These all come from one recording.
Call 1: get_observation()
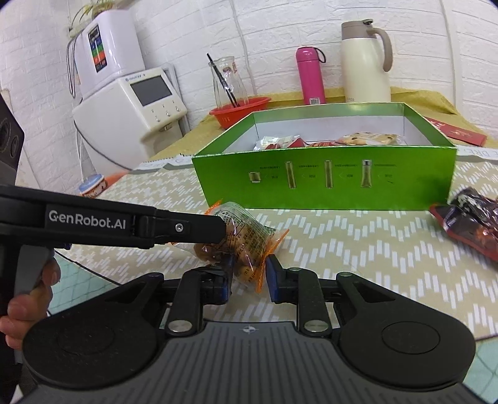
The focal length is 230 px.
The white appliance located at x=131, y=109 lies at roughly 24.4 inches from the camera.
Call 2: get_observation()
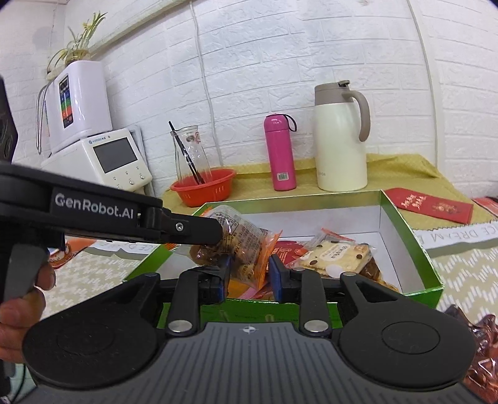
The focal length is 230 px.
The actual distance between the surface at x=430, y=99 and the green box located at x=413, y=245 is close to 22.3 inches.
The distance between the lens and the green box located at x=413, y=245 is 6.8 inches.
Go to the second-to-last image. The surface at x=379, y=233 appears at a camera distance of 7.2 inches.
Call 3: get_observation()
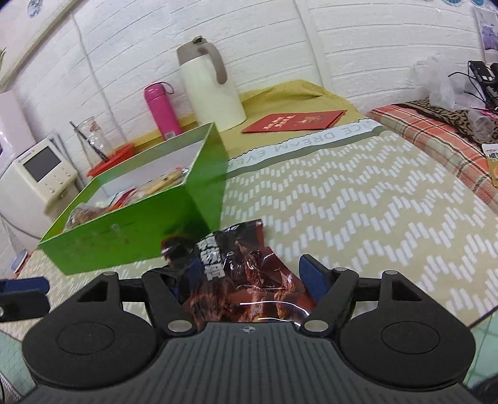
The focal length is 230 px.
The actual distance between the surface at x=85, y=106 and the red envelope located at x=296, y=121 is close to 28.4 inches.
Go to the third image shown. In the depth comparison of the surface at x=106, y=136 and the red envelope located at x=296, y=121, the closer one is the red envelope located at x=296, y=121.
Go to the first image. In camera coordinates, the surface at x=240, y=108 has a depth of 22.4 inches.
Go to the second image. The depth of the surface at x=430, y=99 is 18.2 inches.
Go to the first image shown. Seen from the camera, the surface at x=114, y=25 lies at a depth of 20.1 inches.
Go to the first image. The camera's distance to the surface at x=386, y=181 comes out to 7.3 inches.
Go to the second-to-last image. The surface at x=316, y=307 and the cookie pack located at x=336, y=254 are 6.4 inches apart.
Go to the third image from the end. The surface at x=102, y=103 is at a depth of 25.4 inches.
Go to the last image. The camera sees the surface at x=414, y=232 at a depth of 5.6 inches.
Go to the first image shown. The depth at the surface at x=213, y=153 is 11.5 inches.
